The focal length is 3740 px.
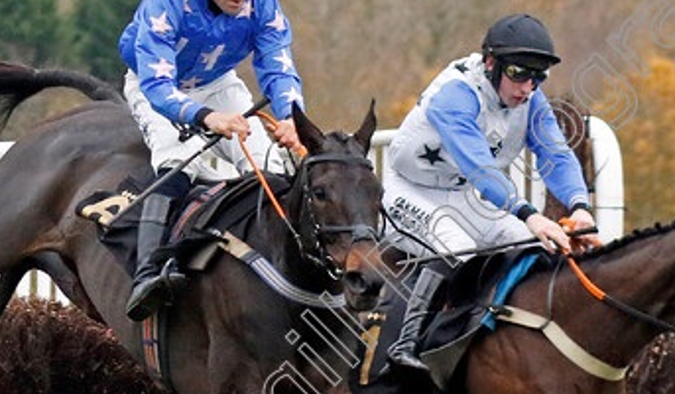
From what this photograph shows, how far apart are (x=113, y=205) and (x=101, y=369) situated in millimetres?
791

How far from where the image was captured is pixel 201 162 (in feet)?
42.8

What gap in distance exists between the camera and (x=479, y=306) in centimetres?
1235

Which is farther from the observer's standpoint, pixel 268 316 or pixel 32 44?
pixel 32 44

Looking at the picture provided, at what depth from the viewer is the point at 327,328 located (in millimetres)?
11535

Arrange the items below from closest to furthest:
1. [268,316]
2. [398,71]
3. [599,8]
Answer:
[268,316]
[398,71]
[599,8]

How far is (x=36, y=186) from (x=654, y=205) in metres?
41.2

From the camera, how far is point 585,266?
39.9 feet

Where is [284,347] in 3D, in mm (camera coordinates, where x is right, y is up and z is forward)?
(-163, -464, 11519)

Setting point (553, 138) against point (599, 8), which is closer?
point (553, 138)

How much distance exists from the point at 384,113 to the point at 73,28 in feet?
41.3

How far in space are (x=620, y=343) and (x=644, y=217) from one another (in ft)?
135

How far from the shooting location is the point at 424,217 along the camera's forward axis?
523 inches

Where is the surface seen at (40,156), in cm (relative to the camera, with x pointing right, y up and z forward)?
(-110, 15, 1383)

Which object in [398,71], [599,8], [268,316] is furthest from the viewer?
[599,8]

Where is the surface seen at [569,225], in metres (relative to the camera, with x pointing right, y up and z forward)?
(0.79, -0.10, 12.76)

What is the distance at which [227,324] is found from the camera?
38.5 feet

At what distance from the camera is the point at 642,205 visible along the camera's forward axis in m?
53.3

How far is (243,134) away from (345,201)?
3.44 feet

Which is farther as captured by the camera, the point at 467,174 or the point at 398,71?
the point at 398,71

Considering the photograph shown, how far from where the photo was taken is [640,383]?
14608mm

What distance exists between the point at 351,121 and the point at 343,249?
31.4 meters

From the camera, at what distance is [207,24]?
41.4 feet
